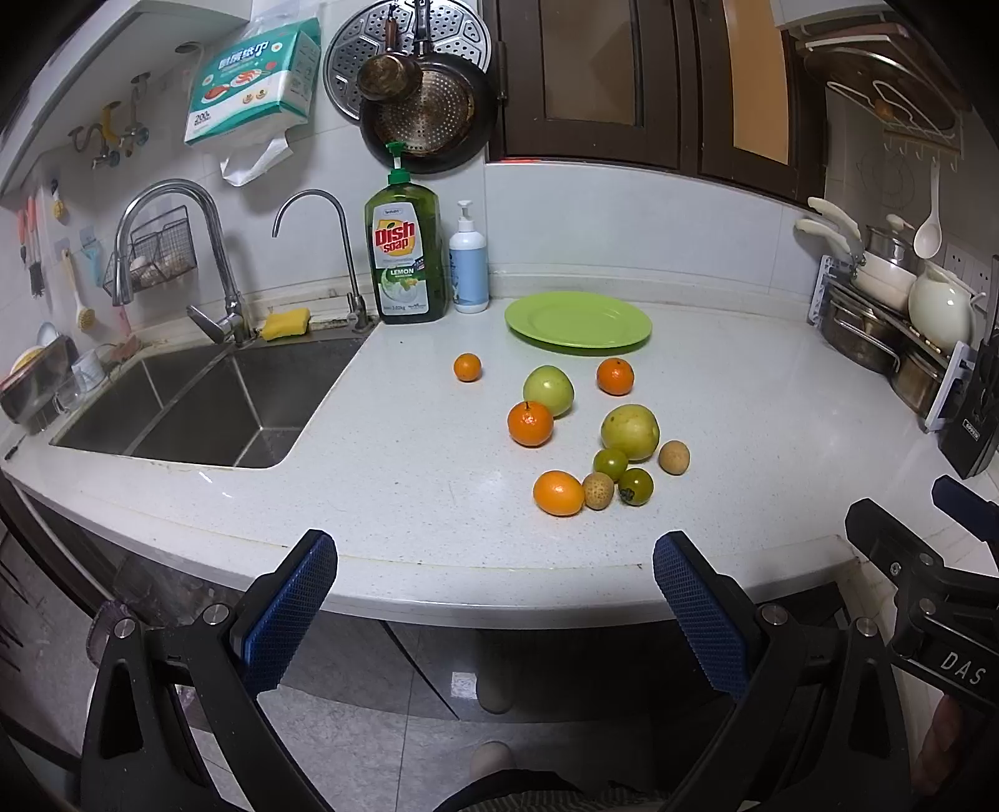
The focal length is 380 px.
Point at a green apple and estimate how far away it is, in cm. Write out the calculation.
Location: (546, 385)
Opposite edges: (527, 376), (572, 401)
Apparent size = √((572 − 527)² + (401 − 376)²) = 51 px
Physical size ≈ 4.9 cm
Distance = focal length × physical size / apparent size = 380 × 4.9 / 51 = 36.5 cm
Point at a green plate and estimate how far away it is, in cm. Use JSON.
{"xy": [580, 320], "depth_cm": 57.7}
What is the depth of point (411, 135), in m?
0.48
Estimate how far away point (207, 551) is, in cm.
25.1
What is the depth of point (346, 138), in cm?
50.3
